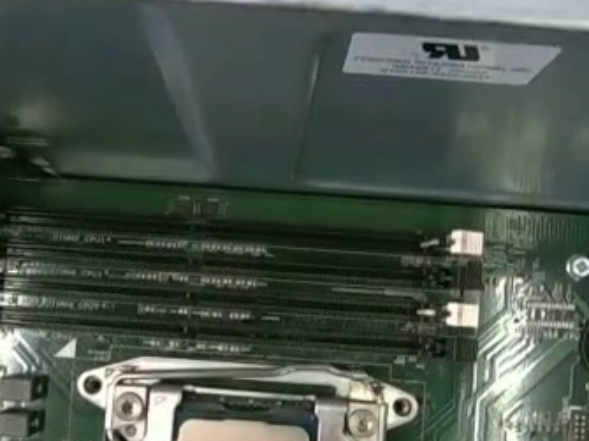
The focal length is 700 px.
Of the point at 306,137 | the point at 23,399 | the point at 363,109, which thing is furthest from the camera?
the point at 23,399

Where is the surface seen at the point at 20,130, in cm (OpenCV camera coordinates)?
(-7.0, -2.3, 17.7)

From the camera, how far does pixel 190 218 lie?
8.41 inches

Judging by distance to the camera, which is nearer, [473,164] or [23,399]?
[473,164]

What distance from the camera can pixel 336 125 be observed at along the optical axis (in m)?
0.149

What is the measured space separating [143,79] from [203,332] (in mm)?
97

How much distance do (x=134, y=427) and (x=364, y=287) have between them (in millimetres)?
81

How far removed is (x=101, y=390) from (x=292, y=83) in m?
0.124

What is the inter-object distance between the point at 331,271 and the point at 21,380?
97mm

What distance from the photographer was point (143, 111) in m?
0.150

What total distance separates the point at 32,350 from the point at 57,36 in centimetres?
12.3

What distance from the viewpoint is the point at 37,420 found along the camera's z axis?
0.664 feet

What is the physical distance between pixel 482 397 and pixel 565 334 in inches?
1.27

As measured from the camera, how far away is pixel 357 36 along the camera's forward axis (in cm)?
10.3

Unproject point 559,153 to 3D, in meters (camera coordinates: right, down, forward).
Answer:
(0.059, -0.015, 0.161)

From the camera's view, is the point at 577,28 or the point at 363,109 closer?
the point at 577,28

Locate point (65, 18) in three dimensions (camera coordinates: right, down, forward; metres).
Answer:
(-0.035, -0.030, 0.106)

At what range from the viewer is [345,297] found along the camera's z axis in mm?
211

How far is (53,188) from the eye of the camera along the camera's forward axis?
0.213 metres

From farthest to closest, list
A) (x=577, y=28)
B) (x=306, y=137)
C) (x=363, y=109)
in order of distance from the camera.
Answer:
(x=306, y=137) → (x=363, y=109) → (x=577, y=28)

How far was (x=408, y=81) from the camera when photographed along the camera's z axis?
0.120 meters

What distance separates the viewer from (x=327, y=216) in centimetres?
21.5

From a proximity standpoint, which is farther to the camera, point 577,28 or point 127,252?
point 127,252
